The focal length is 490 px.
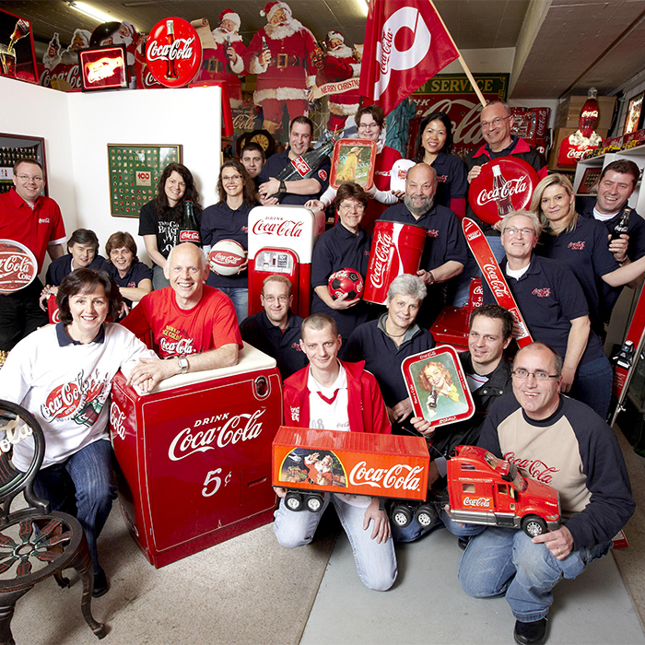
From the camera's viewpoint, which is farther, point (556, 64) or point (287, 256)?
point (556, 64)

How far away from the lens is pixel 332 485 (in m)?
2.08

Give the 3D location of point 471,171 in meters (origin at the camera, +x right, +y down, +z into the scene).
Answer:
(1.10, -1.11, 3.60)

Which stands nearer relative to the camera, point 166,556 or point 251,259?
point 166,556

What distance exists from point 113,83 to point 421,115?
5.67 meters

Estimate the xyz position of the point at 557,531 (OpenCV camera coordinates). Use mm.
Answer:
(897, 795, 1852)

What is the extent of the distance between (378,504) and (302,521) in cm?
39

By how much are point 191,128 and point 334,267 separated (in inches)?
96.3

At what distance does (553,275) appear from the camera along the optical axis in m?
2.65

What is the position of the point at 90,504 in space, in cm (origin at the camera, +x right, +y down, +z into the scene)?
(-107, 84, 223)

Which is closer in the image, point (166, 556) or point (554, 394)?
point (554, 394)

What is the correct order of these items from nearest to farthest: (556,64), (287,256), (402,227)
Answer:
(402,227), (287,256), (556,64)

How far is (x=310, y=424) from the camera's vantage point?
2.46 meters

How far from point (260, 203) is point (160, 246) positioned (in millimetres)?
1050

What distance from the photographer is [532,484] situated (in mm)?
1945

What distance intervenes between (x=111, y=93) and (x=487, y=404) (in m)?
4.77

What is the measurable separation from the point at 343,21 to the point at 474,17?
2.00 meters

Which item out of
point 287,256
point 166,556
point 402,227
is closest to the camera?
point 166,556

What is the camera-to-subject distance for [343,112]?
6910 millimetres

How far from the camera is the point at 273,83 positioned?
671 cm

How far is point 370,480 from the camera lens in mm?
2053

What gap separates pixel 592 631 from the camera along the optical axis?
2135 millimetres

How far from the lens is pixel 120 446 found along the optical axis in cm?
240
